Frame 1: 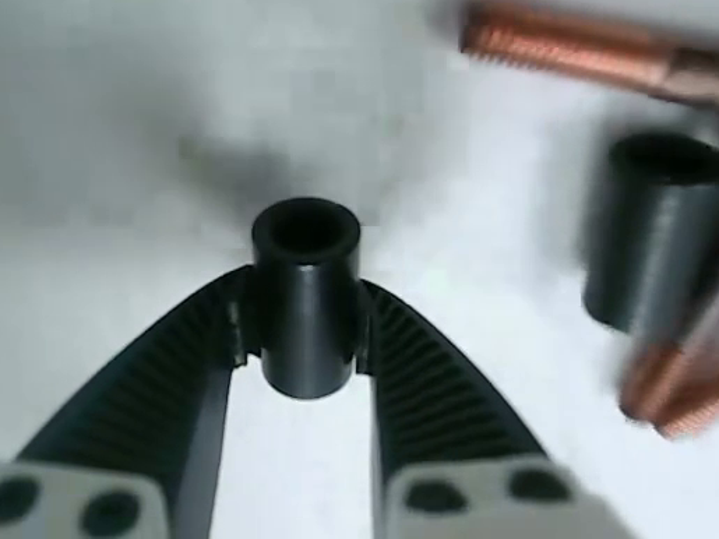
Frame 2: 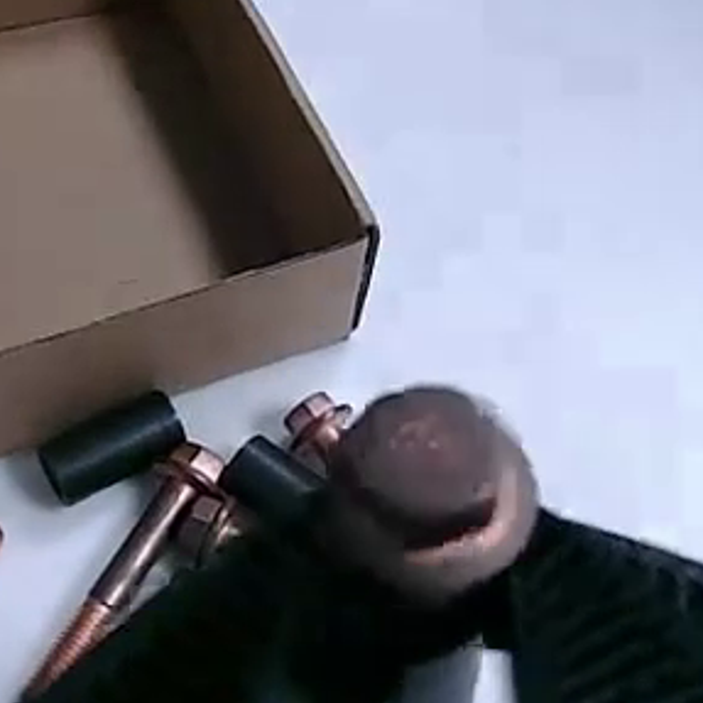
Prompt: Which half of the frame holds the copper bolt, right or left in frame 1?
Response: right

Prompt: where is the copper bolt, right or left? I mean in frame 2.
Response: left

